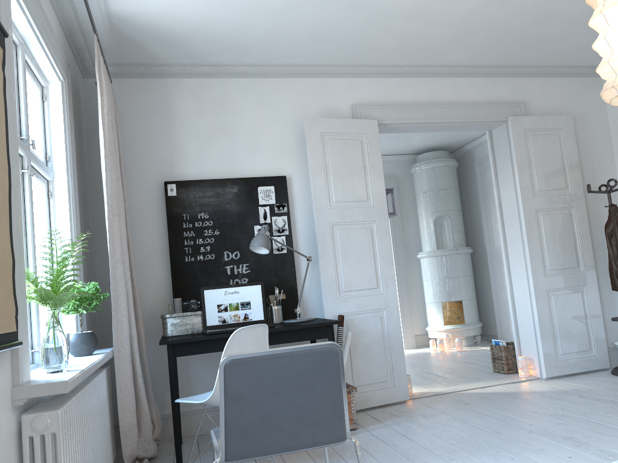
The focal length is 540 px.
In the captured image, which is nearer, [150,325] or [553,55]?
[150,325]

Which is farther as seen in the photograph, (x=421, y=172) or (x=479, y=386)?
(x=421, y=172)

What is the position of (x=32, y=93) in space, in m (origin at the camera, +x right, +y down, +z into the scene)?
(-1.54, -0.83, 2.99)

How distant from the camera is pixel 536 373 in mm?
4745

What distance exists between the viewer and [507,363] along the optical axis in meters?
5.08

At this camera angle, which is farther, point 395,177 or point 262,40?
point 395,177

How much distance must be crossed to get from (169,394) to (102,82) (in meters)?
2.23

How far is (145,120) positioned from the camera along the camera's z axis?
13.6ft

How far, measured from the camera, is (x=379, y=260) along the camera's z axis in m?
4.36

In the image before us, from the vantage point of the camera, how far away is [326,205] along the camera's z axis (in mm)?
4238

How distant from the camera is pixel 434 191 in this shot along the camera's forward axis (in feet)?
24.4

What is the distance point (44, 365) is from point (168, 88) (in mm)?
2679

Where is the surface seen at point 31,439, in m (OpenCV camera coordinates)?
(-0.98, 0.70, 1.89)

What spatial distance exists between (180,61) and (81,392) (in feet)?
8.95

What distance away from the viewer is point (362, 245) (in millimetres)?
4318

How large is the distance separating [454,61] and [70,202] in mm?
3343

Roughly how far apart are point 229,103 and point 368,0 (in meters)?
1.39

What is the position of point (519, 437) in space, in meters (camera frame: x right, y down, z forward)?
(1.23, 1.15, 3.13)

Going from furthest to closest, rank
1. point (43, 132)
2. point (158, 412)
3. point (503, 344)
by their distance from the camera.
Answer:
point (503, 344)
point (158, 412)
point (43, 132)

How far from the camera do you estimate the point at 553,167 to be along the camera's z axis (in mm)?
4867

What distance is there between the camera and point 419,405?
164 inches

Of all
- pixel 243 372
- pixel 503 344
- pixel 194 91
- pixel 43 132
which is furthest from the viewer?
pixel 503 344

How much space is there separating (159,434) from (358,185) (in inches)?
95.0
